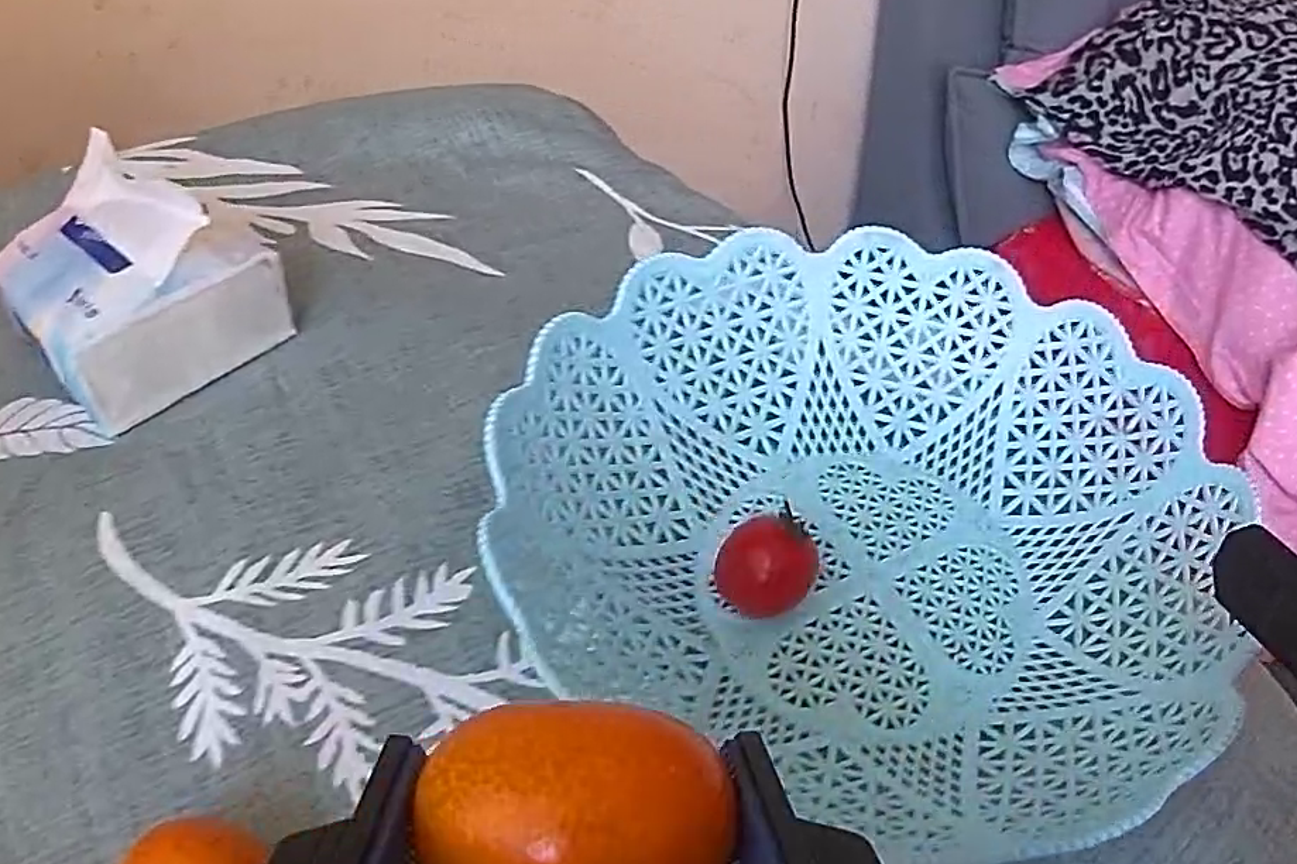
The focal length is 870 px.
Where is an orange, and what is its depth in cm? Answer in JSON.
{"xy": [562, 823], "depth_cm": 9.3}
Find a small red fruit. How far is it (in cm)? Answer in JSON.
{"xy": [765, 568], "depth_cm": 22.8}
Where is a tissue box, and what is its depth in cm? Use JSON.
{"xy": [139, 294], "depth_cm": 27.9}
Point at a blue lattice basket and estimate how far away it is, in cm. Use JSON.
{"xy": [1008, 658], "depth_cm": 22.9}
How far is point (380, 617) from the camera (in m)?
0.244
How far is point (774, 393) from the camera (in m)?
0.283
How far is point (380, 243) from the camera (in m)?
0.392
